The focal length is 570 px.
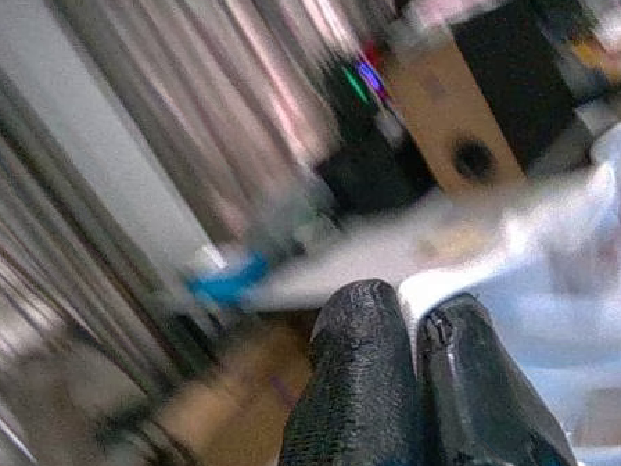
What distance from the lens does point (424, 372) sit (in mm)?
71

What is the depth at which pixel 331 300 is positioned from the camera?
9.0 centimetres

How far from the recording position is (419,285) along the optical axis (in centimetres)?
9.2

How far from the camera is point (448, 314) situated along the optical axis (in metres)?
0.080

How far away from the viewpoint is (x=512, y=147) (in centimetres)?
102.2

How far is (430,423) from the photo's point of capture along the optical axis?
0.209 ft

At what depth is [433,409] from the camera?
65 millimetres

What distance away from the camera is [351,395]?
65mm
